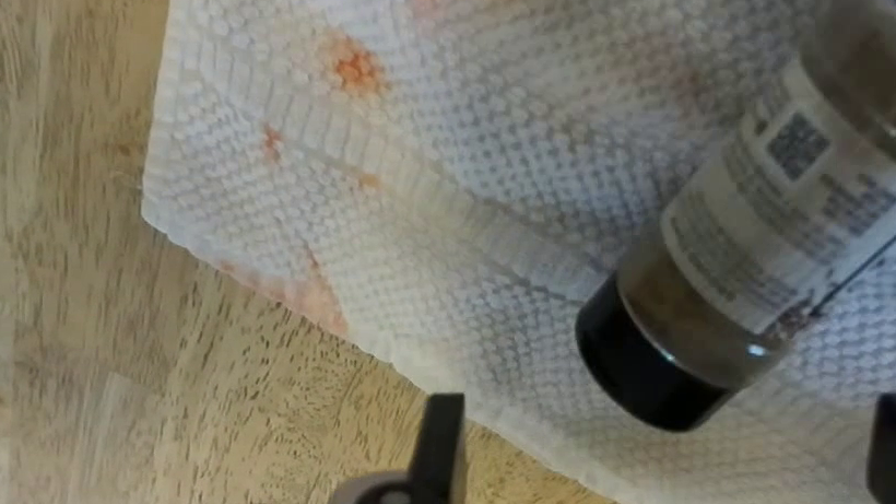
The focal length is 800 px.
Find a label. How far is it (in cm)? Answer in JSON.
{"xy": [802, 200], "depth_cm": 16.0}
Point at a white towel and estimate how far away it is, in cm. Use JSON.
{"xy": [452, 94], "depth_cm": 20.9}
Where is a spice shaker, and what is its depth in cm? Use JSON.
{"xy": [889, 121], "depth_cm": 14.9}
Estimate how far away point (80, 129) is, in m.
0.252
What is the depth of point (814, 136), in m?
0.155
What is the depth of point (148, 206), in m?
0.258
